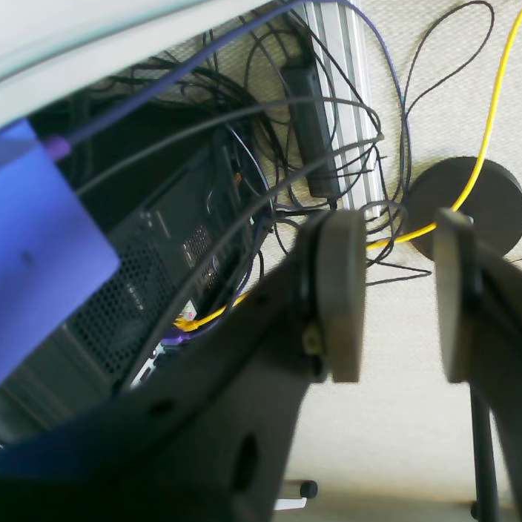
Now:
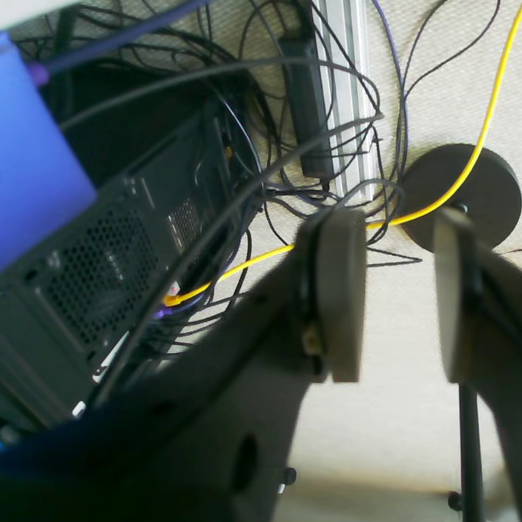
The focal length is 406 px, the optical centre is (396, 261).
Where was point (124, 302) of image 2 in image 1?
[145, 331]
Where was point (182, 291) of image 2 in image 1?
[198, 316]
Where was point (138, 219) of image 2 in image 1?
[154, 250]
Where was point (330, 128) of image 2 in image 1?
[334, 149]
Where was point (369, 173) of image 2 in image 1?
[375, 193]
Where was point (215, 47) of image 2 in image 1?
[221, 78]
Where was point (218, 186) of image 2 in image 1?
[229, 211]
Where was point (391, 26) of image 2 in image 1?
[389, 48]
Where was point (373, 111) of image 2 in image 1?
[375, 133]
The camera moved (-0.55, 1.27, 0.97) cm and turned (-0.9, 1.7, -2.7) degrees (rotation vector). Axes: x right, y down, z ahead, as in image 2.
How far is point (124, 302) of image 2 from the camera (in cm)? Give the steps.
Same point in image 1: (145, 331)
Lens distortion: small
Corrected for the turn = (145, 331) rotated by (0.9, -1.7, 2.7) degrees = (126, 313)
Disparity in y = 313 − 302 = 11 px
Pixels from centre = 313 − 261 = 52 px
Depth = (focal length × move down − pixels from centre × move ahead) / disparity = (406 × 1.27 − 52 × 0.97) / 11 = (515.62 − 50.44) / 11 = 465.18 / 11 = 42.3 cm
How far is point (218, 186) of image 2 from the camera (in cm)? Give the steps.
Same point in image 1: (229, 211)
Lens distortion: small
Corrected for the turn = (229, 211) rotated by (0.9, -1.7, 2.7) degrees = (217, 196)
Disparity in y = 196 − 186 = 10 px
Pixels from centre = 196 − 261 = -65 px
Depth = (focal length × move down − pixels from centre × move ahead) / disparity = (406 × 1.27 − (-65) × 0.97) / 10 = (515.62 − (-63.05)) / 10 = 578.67 / 10 = 57.9 cm
